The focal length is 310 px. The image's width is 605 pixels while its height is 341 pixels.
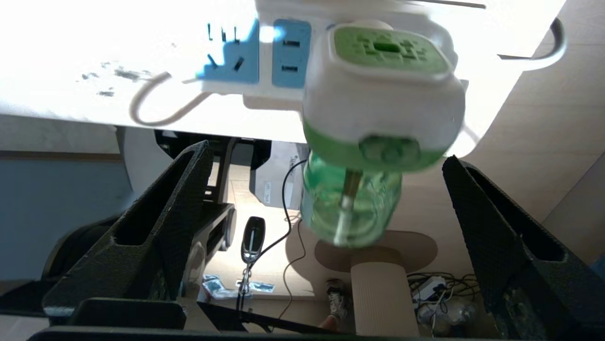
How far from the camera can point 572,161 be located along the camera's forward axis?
3.966 ft

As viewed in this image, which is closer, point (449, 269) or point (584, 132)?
point (584, 132)

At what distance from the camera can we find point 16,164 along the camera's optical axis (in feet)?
4.192

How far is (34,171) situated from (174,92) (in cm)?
147.1

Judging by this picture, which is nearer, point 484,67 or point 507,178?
point 484,67

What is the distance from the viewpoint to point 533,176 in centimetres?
127.8

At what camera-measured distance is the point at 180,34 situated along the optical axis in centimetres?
17.6

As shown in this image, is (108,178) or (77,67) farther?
(108,178)

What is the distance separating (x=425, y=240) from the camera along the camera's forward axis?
1612 mm

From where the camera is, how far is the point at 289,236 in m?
1.556

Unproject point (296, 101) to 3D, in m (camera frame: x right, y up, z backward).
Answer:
(-0.005, 0.044, -0.196)

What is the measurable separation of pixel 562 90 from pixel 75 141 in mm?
1849

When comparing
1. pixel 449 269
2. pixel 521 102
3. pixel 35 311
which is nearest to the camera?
pixel 35 311

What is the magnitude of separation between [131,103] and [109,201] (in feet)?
3.749

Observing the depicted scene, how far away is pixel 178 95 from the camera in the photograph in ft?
0.662

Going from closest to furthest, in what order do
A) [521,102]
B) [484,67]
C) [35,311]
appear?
1. [484,67]
2. [35,311]
3. [521,102]

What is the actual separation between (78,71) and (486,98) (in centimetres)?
25.6

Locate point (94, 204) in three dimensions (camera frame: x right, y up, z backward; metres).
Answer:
(-0.781, -0.132, -1.138)

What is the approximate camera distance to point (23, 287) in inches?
14.03

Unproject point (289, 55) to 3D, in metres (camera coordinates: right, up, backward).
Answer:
(-0.008, 0.066, -0.177)

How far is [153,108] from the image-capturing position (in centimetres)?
20.9

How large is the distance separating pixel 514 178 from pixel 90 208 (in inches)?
66.67

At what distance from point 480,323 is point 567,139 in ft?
4.330
